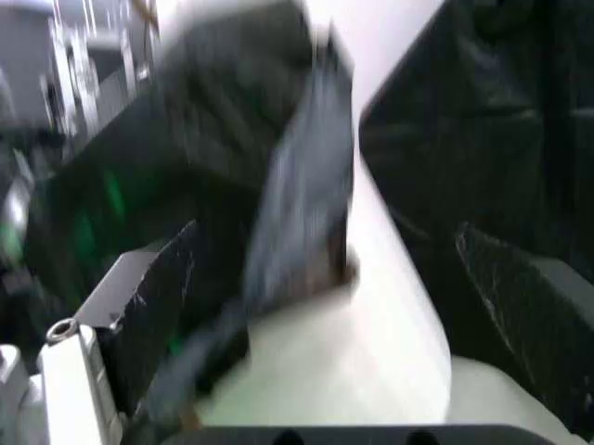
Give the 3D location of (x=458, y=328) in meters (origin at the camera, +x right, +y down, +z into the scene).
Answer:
(0.213, 0.100, 0.383)

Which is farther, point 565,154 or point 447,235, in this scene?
point 447,235

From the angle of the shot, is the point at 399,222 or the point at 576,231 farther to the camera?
the point at 399,222

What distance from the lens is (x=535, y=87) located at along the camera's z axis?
28.1 cm

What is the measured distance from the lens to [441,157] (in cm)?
34.5

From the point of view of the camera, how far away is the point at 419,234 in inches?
14.87

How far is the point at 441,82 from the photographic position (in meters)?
0.334

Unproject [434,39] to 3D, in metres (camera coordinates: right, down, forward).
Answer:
(0.159, -0.157, 0.335)

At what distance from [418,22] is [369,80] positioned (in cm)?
8.0

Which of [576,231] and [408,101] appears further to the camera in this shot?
[408,101]

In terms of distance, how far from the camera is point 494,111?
0.305 m

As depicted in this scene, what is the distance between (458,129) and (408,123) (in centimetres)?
5.5

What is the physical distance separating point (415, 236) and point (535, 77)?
0.171 meters

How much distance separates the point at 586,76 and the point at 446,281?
0.649ft

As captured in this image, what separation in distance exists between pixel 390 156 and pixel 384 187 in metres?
0.031

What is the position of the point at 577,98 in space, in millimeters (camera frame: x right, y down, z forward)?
(246, -82, 256)

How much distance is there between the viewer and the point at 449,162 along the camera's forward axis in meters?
0.341

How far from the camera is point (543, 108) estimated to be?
10.91 inches

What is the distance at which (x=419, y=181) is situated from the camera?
1.197 feet

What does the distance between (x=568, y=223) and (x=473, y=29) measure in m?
0.170

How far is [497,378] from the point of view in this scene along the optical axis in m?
0.378
